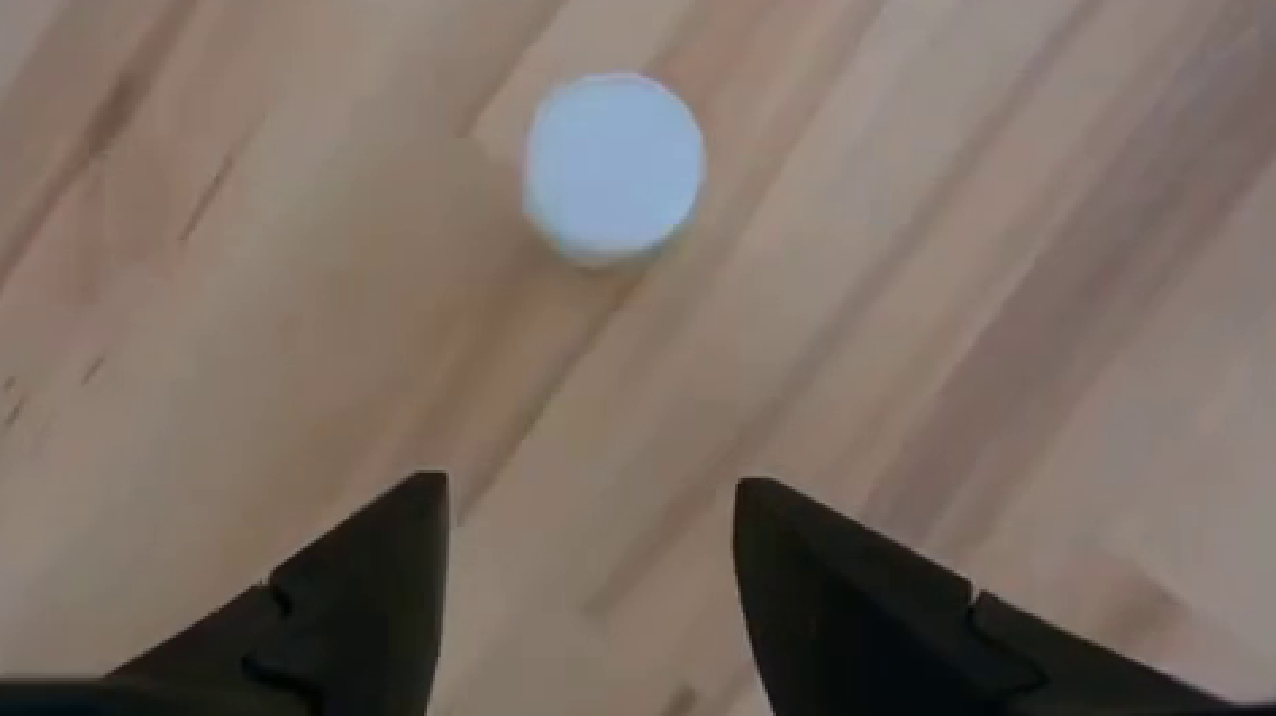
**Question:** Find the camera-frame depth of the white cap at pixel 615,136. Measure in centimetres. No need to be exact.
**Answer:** 13

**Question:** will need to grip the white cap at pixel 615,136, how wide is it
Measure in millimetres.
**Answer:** 26

